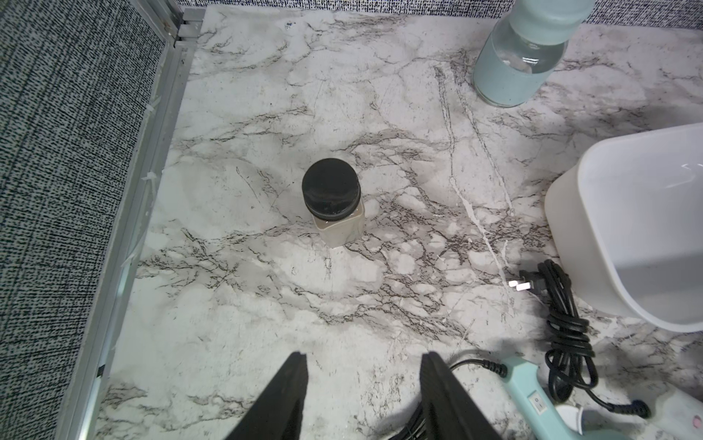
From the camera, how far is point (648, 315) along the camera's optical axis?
0.196 metres

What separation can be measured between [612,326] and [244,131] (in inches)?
17.95

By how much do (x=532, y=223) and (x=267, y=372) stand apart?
31.9 cm

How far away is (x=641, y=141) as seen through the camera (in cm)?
22.5

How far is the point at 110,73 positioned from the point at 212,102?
0.439ft

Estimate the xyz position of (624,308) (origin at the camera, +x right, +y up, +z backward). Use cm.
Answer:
(22.4, -6.6, -20.7)

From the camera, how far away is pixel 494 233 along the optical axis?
27.5 cm

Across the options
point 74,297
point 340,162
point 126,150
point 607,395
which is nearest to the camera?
point 340,162

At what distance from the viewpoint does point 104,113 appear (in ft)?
1.007

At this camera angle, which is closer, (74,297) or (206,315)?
(206,315)

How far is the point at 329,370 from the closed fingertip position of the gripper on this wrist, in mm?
172

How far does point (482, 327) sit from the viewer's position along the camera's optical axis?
25.3 centimetres

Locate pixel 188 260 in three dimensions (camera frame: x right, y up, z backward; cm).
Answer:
(-18.7, -3.6, -26.7)

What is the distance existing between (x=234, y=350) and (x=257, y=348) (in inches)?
0.91

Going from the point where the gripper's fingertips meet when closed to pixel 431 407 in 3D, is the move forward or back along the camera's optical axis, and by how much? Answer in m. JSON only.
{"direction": "back", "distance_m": 0.029}

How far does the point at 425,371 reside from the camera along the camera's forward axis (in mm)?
81

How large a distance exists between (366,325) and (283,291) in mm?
93

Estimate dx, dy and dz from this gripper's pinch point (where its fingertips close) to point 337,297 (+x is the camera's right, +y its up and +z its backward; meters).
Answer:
(-0.023, -0.021, -0.163)

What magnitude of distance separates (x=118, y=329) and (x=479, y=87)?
0.479 metres

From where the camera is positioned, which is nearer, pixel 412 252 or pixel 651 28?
pixel 412 252

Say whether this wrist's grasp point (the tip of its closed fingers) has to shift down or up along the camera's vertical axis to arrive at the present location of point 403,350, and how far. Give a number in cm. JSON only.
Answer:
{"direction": "down", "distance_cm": 6.8}

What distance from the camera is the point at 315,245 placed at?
271 mm

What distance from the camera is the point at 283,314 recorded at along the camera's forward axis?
254 millimetres

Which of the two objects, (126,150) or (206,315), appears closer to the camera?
(206,315)

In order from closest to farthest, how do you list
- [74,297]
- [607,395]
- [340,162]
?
[340,162] → [607,395] → [74,297]

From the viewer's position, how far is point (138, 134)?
346 mm

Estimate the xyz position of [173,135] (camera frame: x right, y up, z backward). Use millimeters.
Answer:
(-229, 102, -303)
